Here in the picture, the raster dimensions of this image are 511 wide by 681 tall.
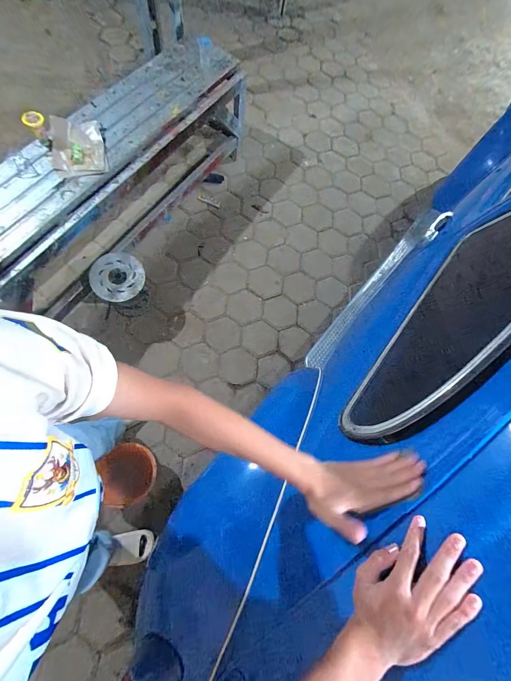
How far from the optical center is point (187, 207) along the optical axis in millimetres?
1835

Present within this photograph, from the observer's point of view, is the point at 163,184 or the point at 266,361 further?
the point at 163,184

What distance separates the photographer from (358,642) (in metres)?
0.344

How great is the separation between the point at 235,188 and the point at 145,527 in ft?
6.844

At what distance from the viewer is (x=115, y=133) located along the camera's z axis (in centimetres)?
141.1

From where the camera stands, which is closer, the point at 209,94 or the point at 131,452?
the point at 131,452

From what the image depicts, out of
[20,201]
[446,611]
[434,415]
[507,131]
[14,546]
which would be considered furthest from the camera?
[507,131]

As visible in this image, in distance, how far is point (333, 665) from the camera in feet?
1.069

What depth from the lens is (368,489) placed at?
434 millimetres

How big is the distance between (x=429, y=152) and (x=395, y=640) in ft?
9.184

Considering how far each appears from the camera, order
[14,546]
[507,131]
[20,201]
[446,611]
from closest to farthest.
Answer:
[14,546] < [446,611] < [20,201] < [507,131]

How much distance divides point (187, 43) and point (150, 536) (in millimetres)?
2447

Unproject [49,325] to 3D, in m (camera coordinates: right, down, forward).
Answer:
(-0.213, -0.016, 0.307)

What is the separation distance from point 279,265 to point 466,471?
1552 mm

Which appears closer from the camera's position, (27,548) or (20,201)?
(27,548)

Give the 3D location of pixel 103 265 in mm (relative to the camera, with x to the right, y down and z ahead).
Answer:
(-729, -358, 1416)

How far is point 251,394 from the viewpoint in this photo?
152.7 cm

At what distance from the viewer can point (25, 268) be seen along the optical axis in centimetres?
119.8

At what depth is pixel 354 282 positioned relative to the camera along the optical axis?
5.766 feet

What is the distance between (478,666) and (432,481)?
0.185m

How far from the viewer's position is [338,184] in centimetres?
207.0

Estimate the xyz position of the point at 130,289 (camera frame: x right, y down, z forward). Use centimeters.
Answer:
(-59.5, -24.2, 141.4)

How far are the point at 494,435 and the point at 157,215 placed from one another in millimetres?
1794
